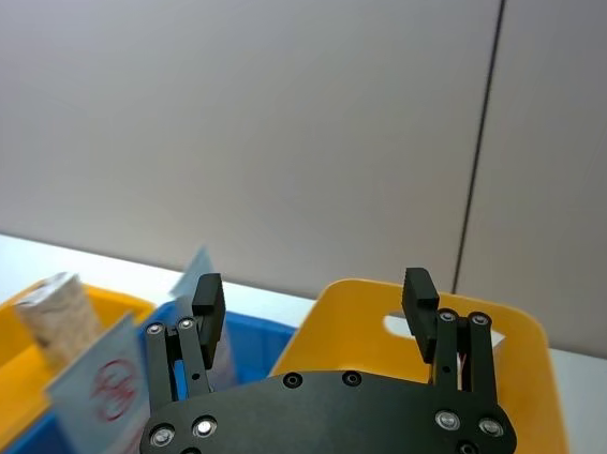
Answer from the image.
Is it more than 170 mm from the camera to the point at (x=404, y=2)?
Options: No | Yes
Yes
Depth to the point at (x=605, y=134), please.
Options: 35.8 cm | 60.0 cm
35.8 cm
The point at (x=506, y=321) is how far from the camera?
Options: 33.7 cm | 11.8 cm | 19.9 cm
33.7 cm
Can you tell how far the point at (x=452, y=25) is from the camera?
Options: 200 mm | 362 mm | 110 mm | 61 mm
362 mm
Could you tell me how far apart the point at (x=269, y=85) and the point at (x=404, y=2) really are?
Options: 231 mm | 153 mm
153 mm
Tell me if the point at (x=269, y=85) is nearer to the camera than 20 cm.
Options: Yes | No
No
